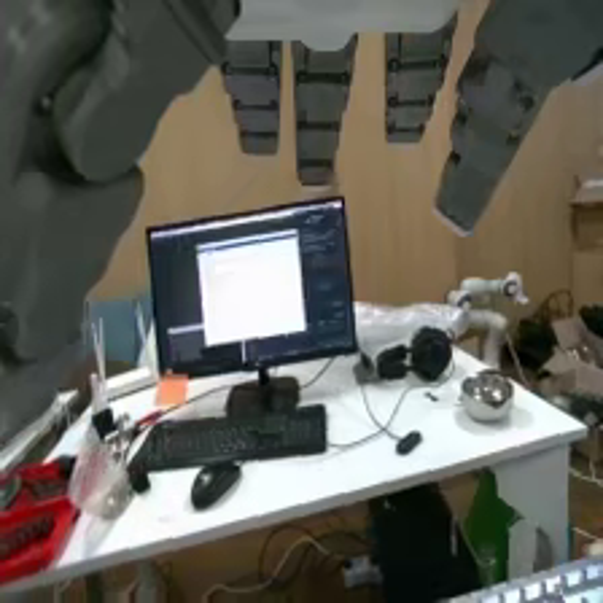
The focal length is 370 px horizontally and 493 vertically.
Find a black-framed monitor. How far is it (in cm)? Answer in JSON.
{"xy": [257, 289], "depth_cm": 101.0}
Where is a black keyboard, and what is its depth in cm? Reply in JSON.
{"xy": [235, 437], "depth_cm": 85.7}
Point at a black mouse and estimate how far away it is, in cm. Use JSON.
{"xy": [216, 485], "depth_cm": 69.9}
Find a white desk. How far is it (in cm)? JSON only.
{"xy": [370, 464], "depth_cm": 73.1}
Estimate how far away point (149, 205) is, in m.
2.59
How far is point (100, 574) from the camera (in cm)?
141.1
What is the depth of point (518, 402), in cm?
85.9
